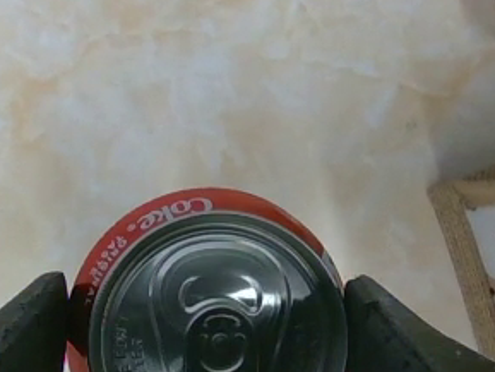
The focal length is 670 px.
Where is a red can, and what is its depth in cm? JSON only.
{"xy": [206, 348], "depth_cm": 13.4}
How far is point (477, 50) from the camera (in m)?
0.327
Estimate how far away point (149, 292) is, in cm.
13.4
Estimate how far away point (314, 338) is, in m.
0.136
